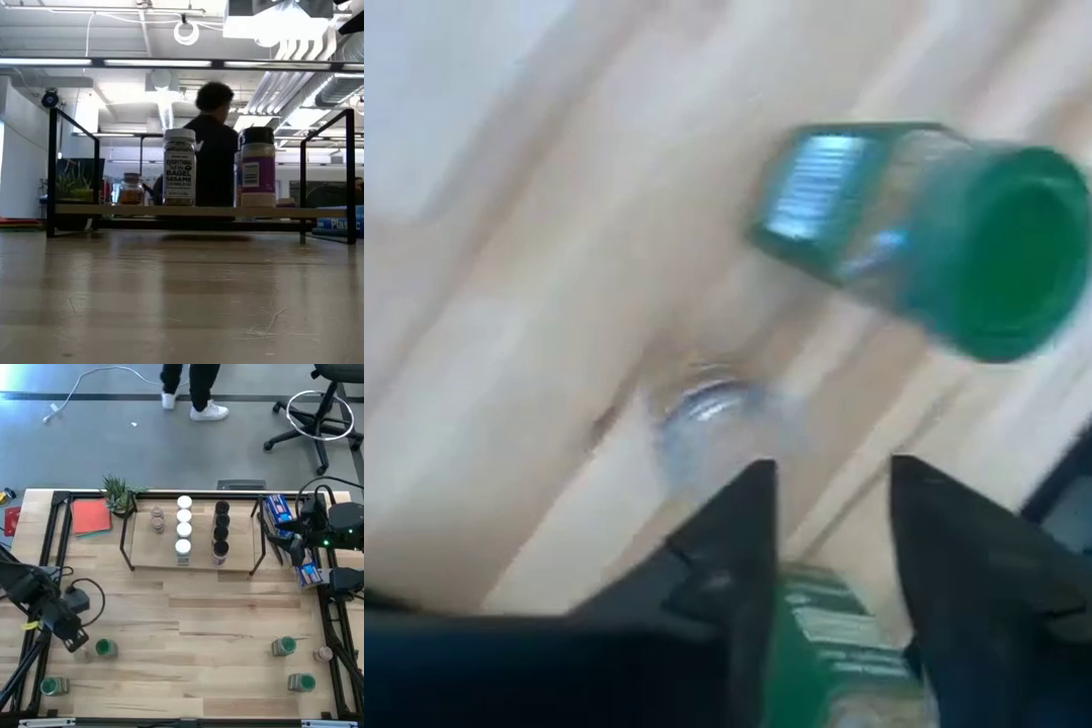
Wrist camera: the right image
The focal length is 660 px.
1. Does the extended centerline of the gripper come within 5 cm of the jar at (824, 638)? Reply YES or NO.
NO
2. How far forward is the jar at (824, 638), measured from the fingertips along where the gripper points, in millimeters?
92
